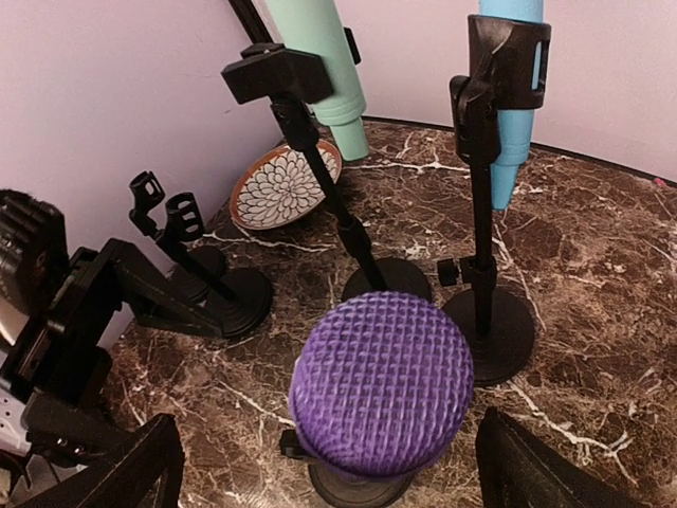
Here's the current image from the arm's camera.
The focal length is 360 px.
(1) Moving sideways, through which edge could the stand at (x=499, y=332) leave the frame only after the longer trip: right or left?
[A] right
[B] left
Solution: [B] left
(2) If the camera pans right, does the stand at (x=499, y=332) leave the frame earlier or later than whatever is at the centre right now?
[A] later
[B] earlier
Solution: [A] later
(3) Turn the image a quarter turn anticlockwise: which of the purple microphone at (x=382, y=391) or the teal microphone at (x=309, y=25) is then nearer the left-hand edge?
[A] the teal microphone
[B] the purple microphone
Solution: [A] the teal microphone
